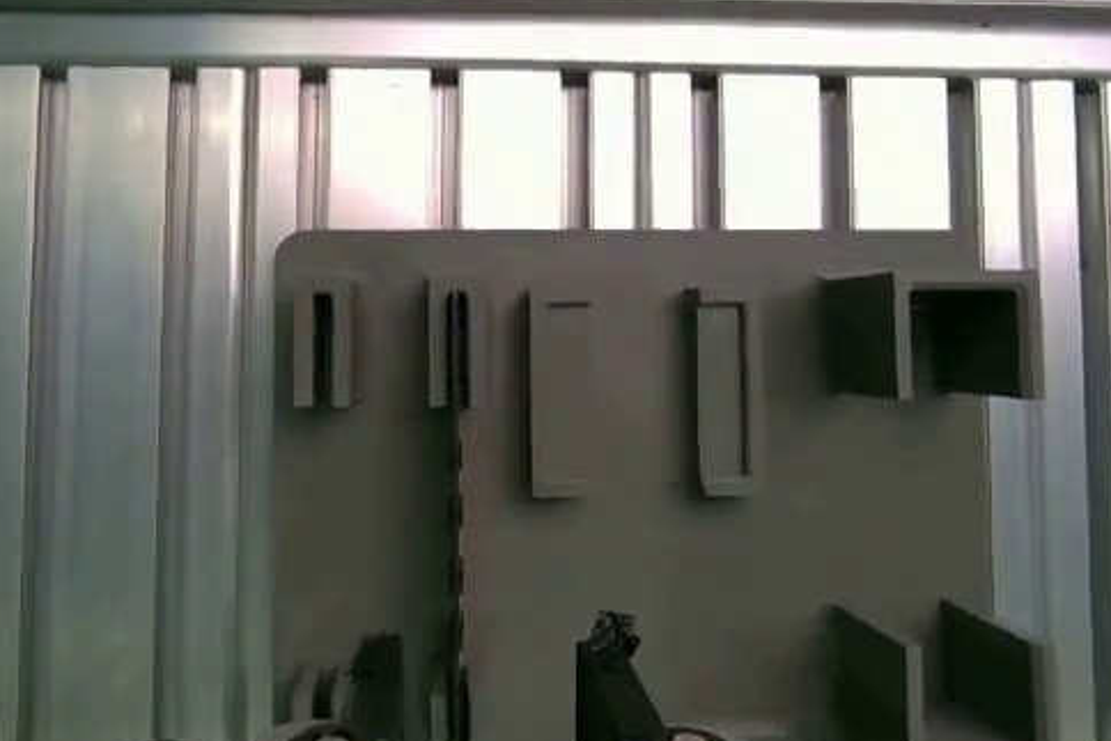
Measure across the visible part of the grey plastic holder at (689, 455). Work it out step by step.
True span ≈ 20.9 cm
Opposite edges: (277, 524), (988, 512)
Span in pixels = sqrt((988 - 277)^2 + (524 - 512)^2) = 711 px
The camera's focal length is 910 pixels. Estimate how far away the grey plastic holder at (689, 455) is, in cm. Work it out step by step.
Distance = focal length * true span / span in pixels = 910 * 20.9 / 711 = 26.7 cm
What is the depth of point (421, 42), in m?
0.28
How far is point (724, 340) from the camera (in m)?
0.26
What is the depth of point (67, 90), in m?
0.27
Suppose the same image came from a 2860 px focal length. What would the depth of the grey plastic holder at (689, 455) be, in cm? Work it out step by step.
Distance = focal length * true span / span in pixels = 2860 * 20.9 / 711 = 84.1 cm
